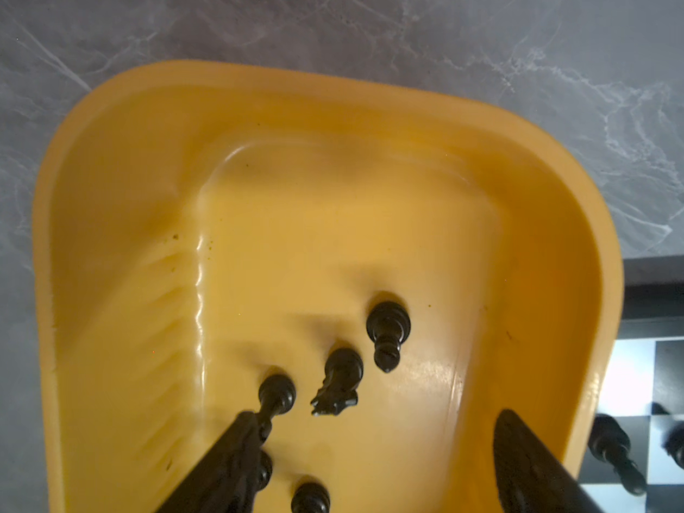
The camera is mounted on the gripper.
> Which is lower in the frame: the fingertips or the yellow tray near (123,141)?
the fingertips
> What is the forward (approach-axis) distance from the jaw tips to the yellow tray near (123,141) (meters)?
0.049m
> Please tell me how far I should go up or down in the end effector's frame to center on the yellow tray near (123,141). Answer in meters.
0.059m up
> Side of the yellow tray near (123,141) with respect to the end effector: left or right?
left
